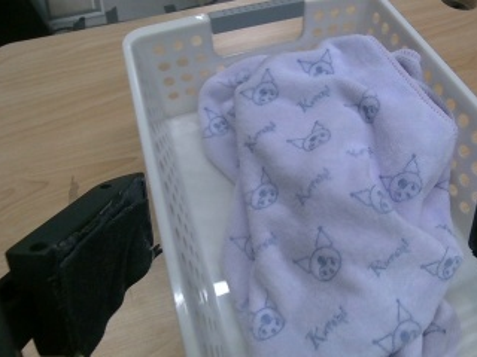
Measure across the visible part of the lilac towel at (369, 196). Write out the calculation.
Real span ~ 15.8 cm
Edge pixels: (233, 203), (447, 193)
Span in pixels = sqrt((447 - 233)**2 + (203 - 193)**2) = 214 px
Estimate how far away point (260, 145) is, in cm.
22.1
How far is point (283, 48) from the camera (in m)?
0.287
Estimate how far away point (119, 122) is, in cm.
29.5
